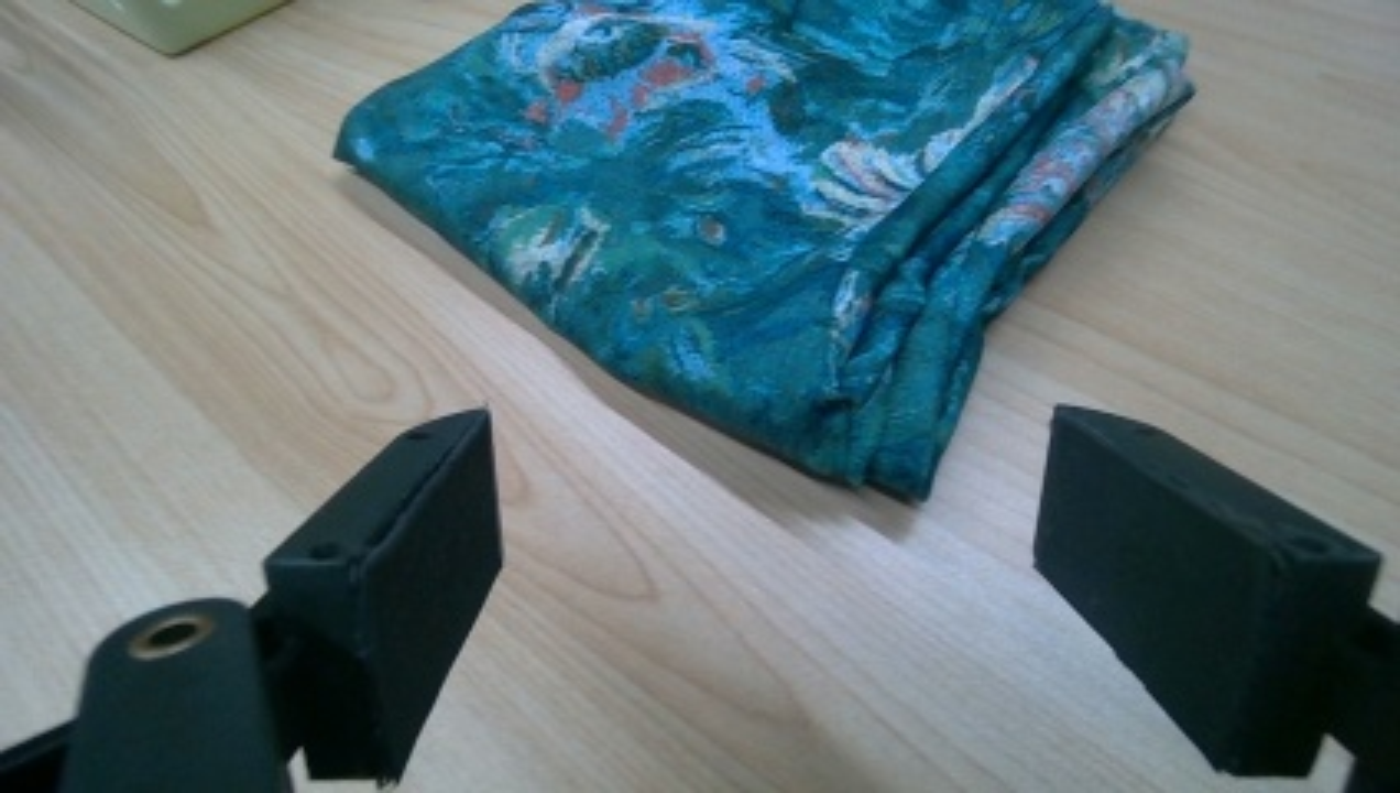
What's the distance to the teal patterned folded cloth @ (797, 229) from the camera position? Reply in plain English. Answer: Estimated at 20.2 cm.
